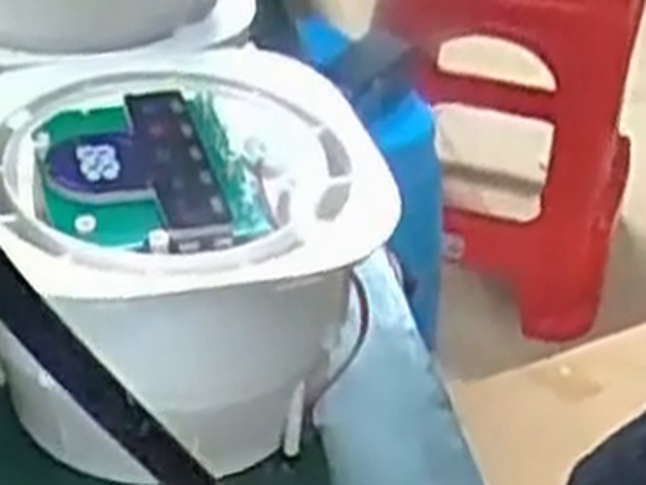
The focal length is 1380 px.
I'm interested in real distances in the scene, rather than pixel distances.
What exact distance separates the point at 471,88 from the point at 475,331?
1.820 feet

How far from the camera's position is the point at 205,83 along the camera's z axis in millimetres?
494

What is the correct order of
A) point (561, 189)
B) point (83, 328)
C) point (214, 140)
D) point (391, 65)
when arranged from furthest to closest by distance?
1. point (561, 189)
2. point (391, 65)
3. point (214, 140)
4. point (83, 328)

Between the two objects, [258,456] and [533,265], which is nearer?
[258,456]

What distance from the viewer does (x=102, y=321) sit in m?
0.395

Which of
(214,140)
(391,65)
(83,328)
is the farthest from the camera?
(391,65)

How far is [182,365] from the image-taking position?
16.50 inches

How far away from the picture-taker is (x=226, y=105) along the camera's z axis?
48.3 centimetres

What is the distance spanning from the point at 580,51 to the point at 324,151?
4.093ft

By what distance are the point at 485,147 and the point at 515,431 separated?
0.832m

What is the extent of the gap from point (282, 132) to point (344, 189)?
0.122 feet

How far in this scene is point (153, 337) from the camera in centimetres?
40.7

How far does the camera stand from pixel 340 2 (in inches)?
100.35

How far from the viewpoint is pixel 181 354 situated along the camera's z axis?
1.366 ft

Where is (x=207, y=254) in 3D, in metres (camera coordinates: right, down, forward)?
(-0.034, 0.004, 0.410)

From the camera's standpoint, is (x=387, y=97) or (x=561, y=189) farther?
(x=561, y=189)

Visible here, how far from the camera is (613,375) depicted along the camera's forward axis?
129.4 cm

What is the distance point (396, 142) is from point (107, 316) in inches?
37.29

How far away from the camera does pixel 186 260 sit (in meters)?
0.406

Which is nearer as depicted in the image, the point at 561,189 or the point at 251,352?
the point at 251,352

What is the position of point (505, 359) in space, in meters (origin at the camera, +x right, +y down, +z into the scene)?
(0.227, 0.148, 1.780)

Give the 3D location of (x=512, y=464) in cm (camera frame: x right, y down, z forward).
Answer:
(16.4, 19.5, 123.2)
